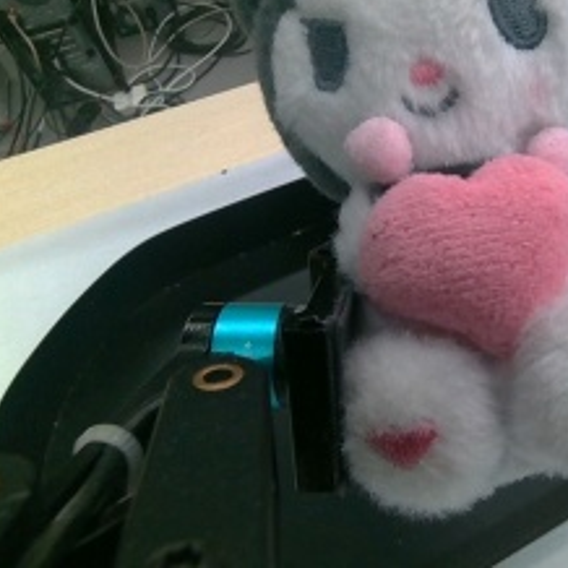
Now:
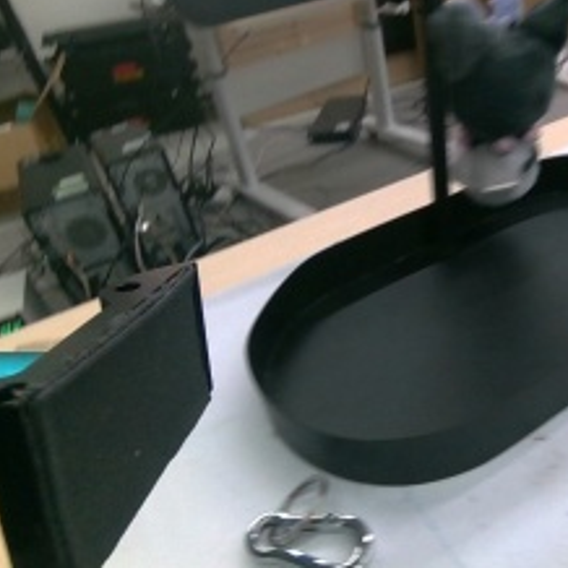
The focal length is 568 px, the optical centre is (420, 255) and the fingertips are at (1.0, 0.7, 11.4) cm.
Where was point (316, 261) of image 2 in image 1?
[143, 252]
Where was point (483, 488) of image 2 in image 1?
out of view
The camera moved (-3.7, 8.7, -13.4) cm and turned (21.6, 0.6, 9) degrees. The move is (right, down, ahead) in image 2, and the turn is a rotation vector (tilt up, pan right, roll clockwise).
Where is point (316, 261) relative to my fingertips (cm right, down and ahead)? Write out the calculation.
In image 1: (143, 252)
Lens distortion: small
Without the rotation = (143, 252) rotated by (-21.6, -0.6, -9) degrees = (132, 526)
Shift in y = 526 - 261 = 265 px
Pixels from centre = 526 - 255 = 271 px
Depth = (focal length * move down - pixels from centre * move ahead) / shift = (568 * 8.7 - 271 * (-13.4)) / 265 = (4941.6 - (-3631.4)) / 265 = 8573 / 265 = 32.4 cm
Right of the camera = (x - centre x) * depth / focal length = (316 - 420) * 32.4 / 568 = -5.9 cm
Down from the camera = (y - centre y) * depth / focal length = (261 - 255) * 32.4 / 568 = 0.3 cm
Offset = (right, down, depth) - fingertips = (-5.9, 0.3, 32.4) - (1.0, 0.7, 11.4) = (-6.9, -0.4, 21.0) cm
Between the fingers? no
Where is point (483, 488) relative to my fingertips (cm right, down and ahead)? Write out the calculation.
In image 1: out of view, so can't triangulate
Depth by eye: about 23.0 cm
Right of the camera = (x - centre x) * depth / focal length = (483 - 420) * 23.0 / 568 = 2.6 cm
Down from the camera = (y - centre y) * depth / focal length = (488 - 255) * 23.0 / 568 = 9.4 cm
Offset = (right, down, depth) - fingertips = (2.6, 9.4, 23.0) - (1.0, 0.7, 11.4) = (1.6, 8.7, 11.6) cm
Between the fingers? no
